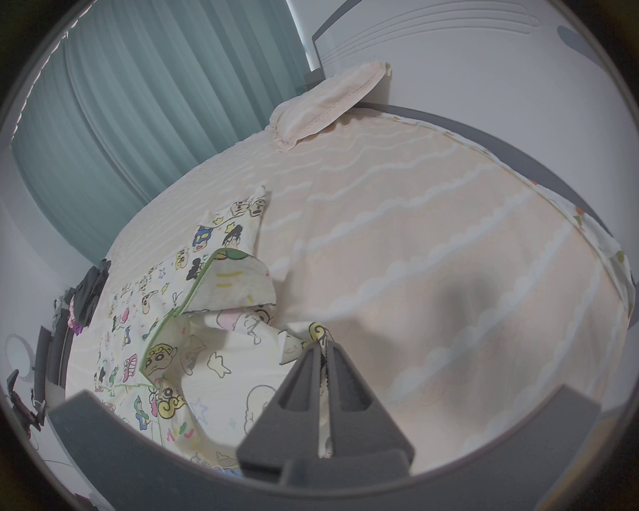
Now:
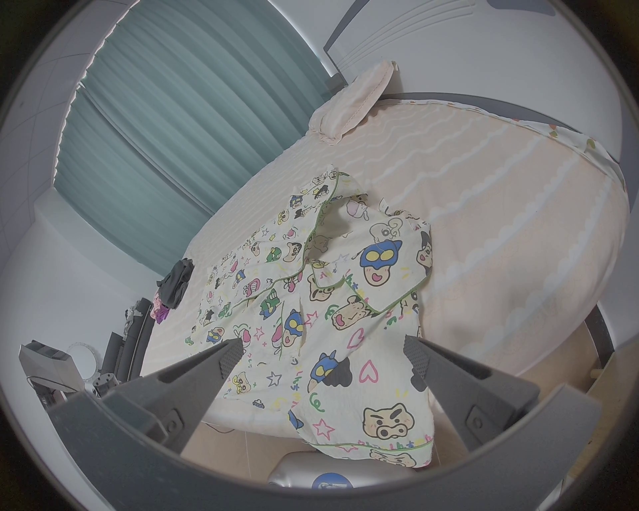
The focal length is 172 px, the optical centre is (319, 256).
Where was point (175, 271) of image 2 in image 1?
[88, 279]
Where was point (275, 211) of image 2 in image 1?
[182, 239]
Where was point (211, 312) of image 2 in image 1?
[103, 371]
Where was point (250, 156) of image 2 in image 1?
[201, 141]
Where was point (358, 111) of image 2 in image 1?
[325, 114]
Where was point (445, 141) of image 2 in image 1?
[443, 194]
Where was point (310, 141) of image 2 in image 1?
[263, 139]
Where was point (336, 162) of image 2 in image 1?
[273, 182]
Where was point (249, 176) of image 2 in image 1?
[195, 164]
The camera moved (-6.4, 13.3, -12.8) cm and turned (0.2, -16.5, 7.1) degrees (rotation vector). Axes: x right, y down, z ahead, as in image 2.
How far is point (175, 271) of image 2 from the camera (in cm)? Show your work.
Match in image 1: (88, 279)
Lens distortion: too large to triangulate
Depth ≈ 73.8 cm
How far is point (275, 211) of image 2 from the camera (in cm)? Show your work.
Match in image 1: (182, 239)
Lens distortion: too large to triangulate
Depth ≈ 51.7 cm
